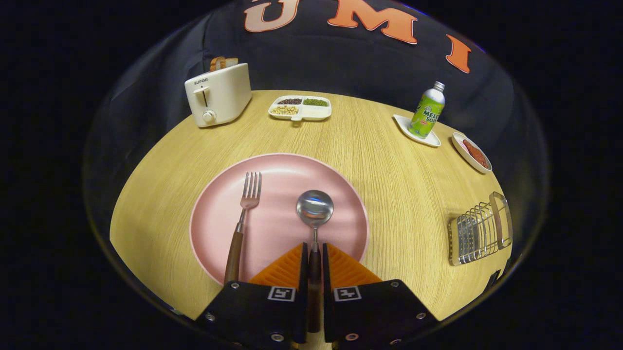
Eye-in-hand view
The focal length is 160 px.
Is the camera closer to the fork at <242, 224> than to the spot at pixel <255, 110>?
yes

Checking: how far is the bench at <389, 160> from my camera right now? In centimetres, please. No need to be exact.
around 28cm

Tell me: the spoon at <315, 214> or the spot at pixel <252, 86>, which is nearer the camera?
the spoon at <315, 214>

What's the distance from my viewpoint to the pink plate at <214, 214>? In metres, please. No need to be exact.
around 0.17m

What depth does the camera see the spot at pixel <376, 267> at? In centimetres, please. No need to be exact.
around 15cm

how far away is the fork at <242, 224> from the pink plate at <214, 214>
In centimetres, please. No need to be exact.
around 5cm

